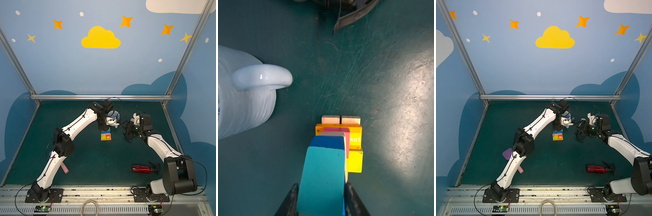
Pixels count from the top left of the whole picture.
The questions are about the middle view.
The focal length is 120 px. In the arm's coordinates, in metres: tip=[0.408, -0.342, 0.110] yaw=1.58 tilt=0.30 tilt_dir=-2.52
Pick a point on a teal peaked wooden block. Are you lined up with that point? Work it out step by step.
Teal peaked wooden block: at (322, 174)
Spot straight below the gripper: (319, 189)
Gap right in the image ≈ 0.003 m
Gap up in the image ≈ 0.017 m
Image right, in the arm's axes = (cos(yaw), sin(yaw)) = (cos(1.58), sin(1.58)) = (-0.009, 1.000)
Image up, in the arm's axes = (-sin(yaw), cos(yaw)) = (-1.000, -0.009)
Move = gap right · image right + gap up · image up = 0.003 · (-0.009, 1.000) + 0.017 · (-1.000, -0.009) = (-0.017, 0.003) m
Goal = tip + move = (0.408, -0.342) + (-0.017, 0.003) = (0.391, -0.339) m
Length of the move = √((-0.017)² + 0.003²) = 0.017 m
Lined up (within 0.02 m)? 0.017 < 0.02, so yes
